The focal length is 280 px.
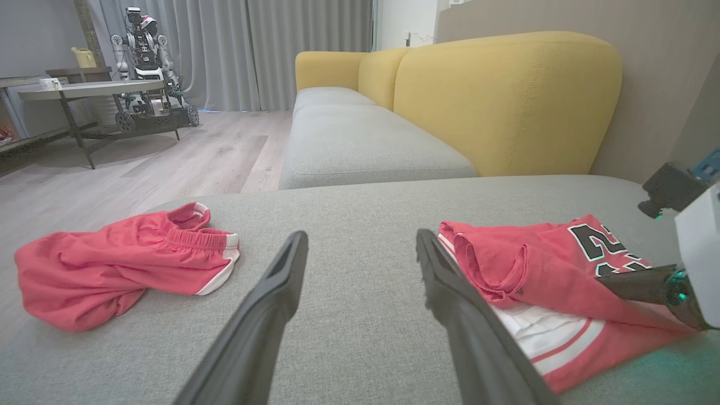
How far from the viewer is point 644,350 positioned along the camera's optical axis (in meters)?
0.236

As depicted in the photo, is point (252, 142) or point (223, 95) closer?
point (252, 142)

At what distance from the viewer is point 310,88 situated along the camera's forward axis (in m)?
2.688

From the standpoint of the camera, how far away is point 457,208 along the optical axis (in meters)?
0.442

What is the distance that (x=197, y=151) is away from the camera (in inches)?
77.32

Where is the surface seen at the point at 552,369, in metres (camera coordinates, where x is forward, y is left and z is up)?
(0.216, -0.158, -0.143)

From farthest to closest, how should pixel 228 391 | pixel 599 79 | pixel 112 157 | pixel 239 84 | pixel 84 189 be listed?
1. pixel 239 84
2. pixel 112 157
3. pixel 84 189
4. pixel 599 79
5. pixel 228 391

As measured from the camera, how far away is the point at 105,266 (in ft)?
0.891

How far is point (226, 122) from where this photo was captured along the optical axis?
2.861m

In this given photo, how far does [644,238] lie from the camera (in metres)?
0.381

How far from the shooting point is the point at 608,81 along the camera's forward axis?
0.648 metres

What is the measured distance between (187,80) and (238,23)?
92.9 centimetres

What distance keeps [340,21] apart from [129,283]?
3736mm

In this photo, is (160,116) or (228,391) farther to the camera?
(160,116)

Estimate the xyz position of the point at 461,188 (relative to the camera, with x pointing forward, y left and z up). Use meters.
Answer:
(0.516, -0.195, 0.010)

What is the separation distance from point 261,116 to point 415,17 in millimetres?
1942

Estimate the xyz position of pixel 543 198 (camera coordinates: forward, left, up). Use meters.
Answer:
(0.486, -0.331, -0.008)

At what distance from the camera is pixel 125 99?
2344 millimetres

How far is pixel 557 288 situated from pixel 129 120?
3.038 metres

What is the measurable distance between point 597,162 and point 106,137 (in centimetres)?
298.1

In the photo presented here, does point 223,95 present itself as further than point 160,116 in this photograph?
Yes

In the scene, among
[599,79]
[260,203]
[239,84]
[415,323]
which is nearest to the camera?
[415,323]

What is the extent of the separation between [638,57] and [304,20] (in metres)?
3.405
